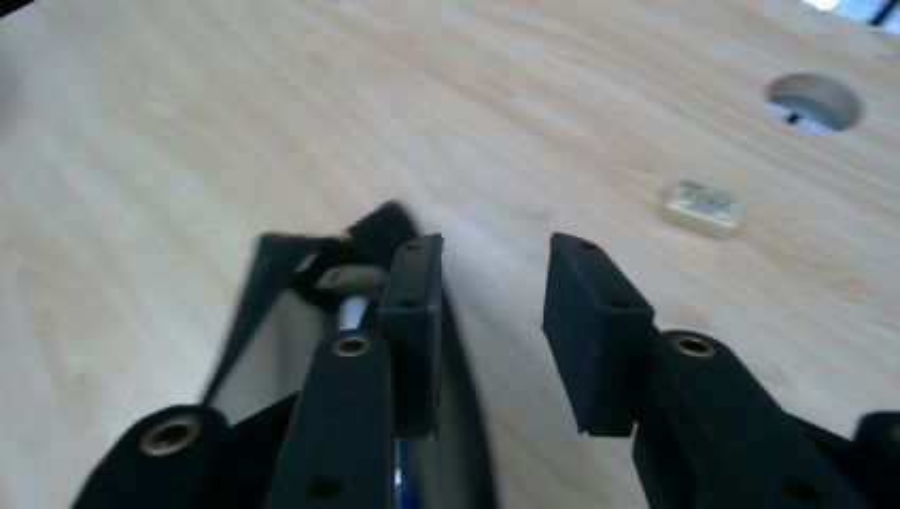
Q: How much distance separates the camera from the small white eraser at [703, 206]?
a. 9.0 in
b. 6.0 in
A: a.
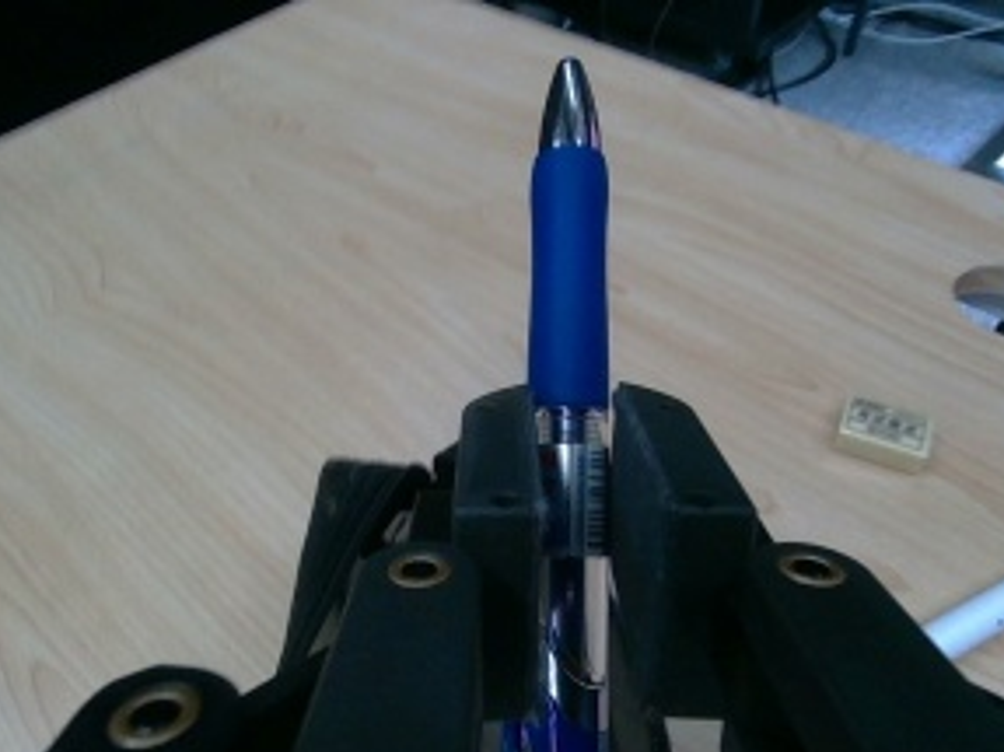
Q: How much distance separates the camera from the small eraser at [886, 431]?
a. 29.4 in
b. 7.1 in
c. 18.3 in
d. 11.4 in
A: d.
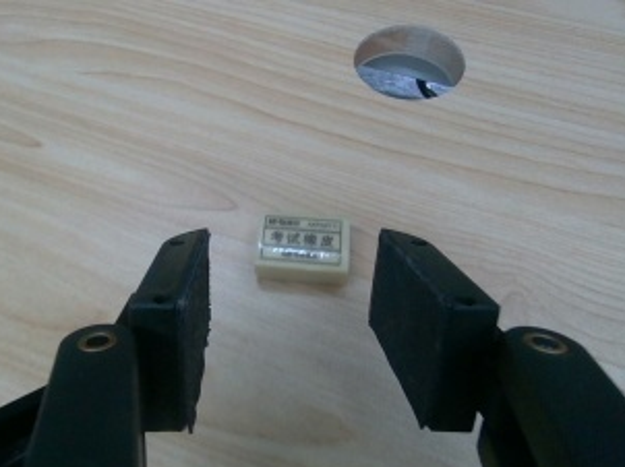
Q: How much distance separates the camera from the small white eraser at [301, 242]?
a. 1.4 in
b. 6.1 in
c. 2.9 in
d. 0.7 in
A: b.
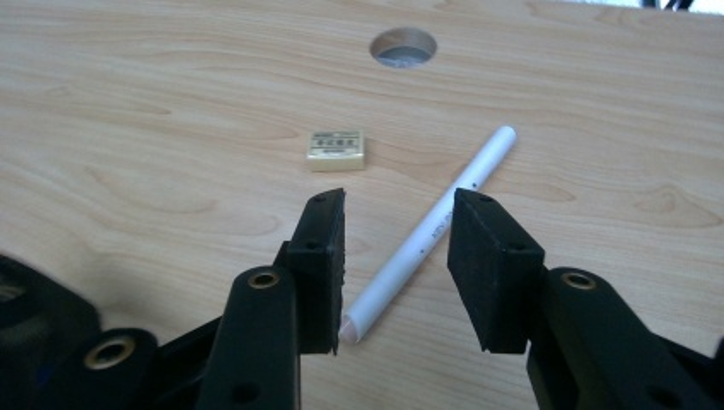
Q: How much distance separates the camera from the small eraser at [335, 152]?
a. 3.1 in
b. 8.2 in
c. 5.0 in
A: b.
